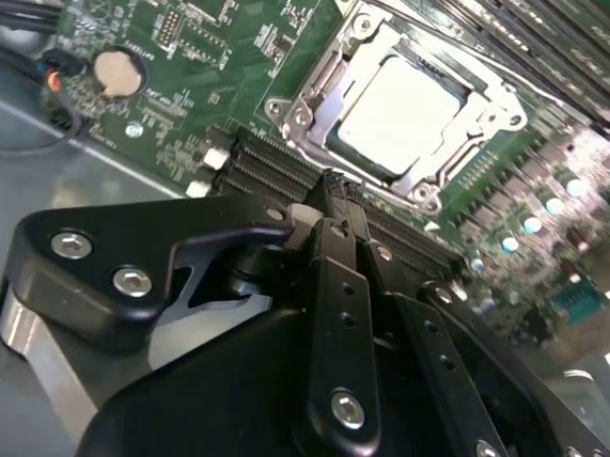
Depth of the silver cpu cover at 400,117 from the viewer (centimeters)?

Roughly 18.5 centimeters.

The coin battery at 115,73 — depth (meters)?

Roughly 0.183 meters.

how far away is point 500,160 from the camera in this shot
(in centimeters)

Roughly 20.1 centimeters.

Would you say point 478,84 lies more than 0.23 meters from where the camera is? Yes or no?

No.

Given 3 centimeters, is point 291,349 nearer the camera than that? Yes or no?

No.

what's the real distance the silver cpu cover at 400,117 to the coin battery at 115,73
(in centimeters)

Roughly 12.6 centimeters.

